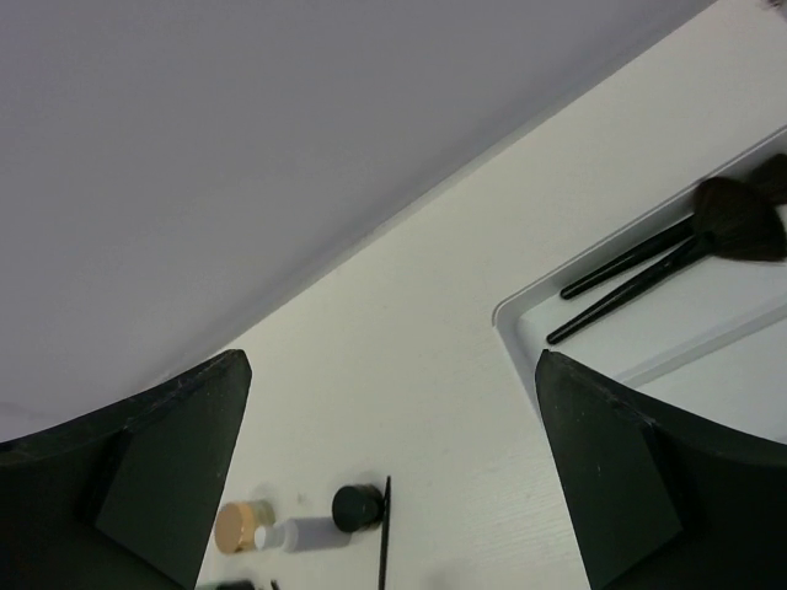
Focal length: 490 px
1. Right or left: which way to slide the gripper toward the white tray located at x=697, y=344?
right
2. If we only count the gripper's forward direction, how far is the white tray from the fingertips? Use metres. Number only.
0.121
